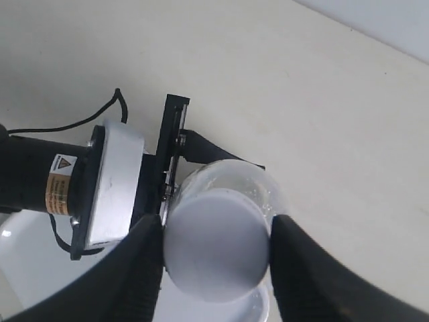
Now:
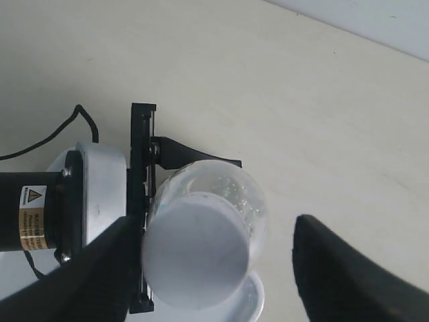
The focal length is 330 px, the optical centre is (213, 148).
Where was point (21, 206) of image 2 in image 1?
[51, 171]
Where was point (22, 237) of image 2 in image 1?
[47, 200]
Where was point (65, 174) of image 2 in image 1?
[88, 145]
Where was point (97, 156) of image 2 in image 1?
[118, 133]
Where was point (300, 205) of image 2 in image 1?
[323, 225]
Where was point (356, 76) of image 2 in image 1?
[406, 102]
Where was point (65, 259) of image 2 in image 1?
[74, 222]
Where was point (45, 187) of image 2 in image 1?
[75, 158]
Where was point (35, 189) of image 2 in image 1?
[66, 158]
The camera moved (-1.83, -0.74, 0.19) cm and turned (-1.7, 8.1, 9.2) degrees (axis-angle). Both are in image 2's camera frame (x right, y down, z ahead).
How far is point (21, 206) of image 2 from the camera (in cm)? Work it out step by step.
Match in image 1: (51, 171)
Lens distortion: small
Corrected for the turn = (51, 171) rotated by (1.7, -8.1, -9.2) degrees = (-5, 194)
Parallax in x = -5 − 21 = -26 px
Pixels from centre = -5 − 213 = -218 px
Depth = (focal length × move right − pixels from centre × move ahead) ÷ parallax = (330 × (-1.83) − (-218) × 0.19) ÷ (-26) = (-603.9 − (-41.42)) ÷ (-26) = -562.48 ÷ (-26) = 21.6 cm
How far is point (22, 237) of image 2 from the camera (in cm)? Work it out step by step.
Match in image 1: (47, 200)
Lens distortion: small
Corrected for the turn = (47, 200) rotated by (1.7, -8.1, -9.2) degrees = (-4, 226)
Parallax in x = -4 − 22 = -26 px
Pixels from centre = -4 − 213 = -217 px
Depth = (focal length × move right − pixels from centre × move ahead) ÷ parallax = (330 × (-1.83) − (-217) × 0.19) ÷ (-26) = (-603.9 − (-41.23)) ÷ (-26) = -562.67 ÷ (-26) = 21.6 cm
